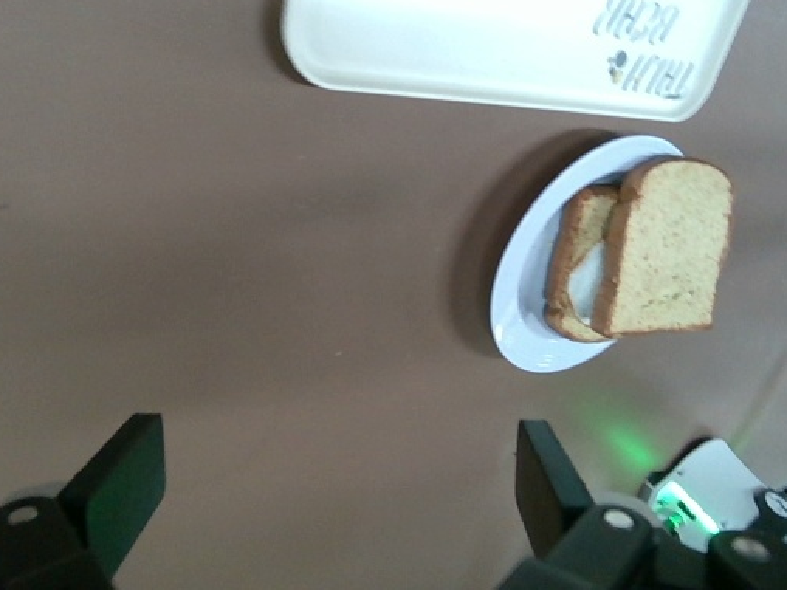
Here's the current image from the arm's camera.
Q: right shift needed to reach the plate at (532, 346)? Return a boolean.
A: True
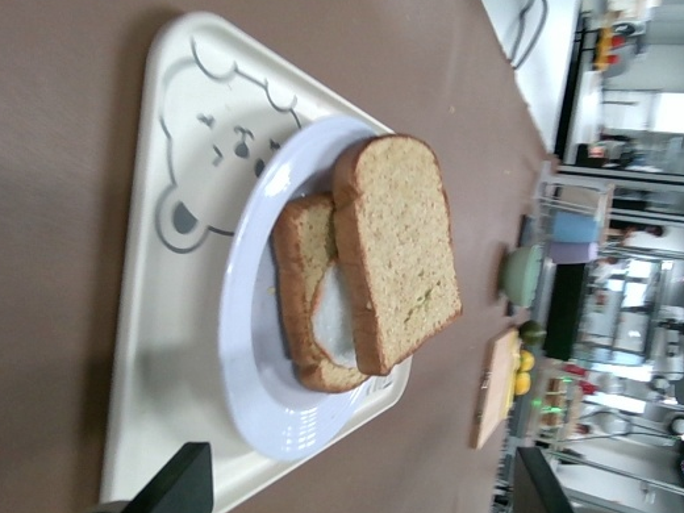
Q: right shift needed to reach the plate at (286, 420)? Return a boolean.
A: False
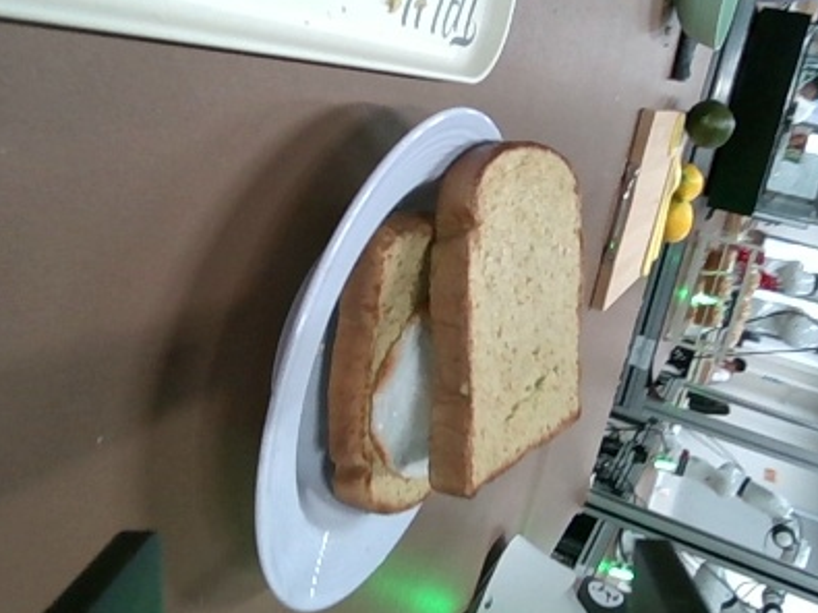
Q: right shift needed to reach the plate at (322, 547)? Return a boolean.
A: False
